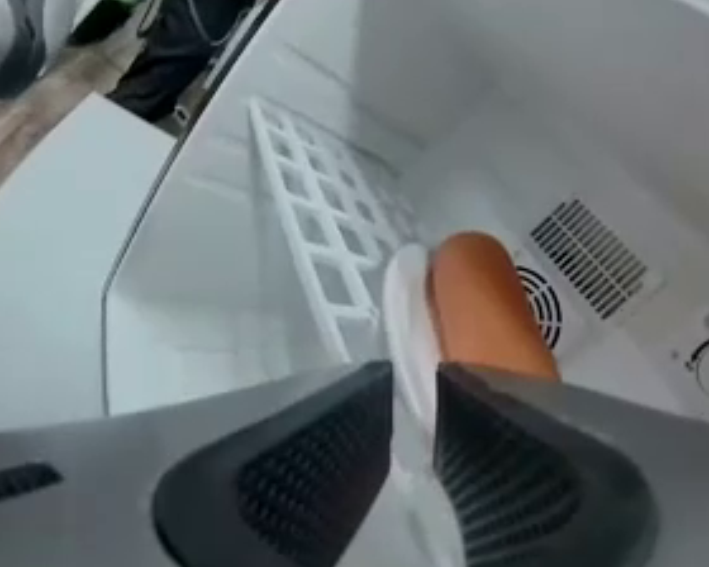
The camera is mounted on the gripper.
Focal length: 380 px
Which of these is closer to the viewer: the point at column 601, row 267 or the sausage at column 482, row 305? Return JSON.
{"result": "sausage at column 482, row 305"}
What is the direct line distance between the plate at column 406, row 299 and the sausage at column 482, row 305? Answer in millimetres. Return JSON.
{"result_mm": 36}
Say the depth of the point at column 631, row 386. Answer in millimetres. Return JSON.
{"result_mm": 224}
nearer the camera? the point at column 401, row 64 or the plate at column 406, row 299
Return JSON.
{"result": "plate at column 406, row 299"}
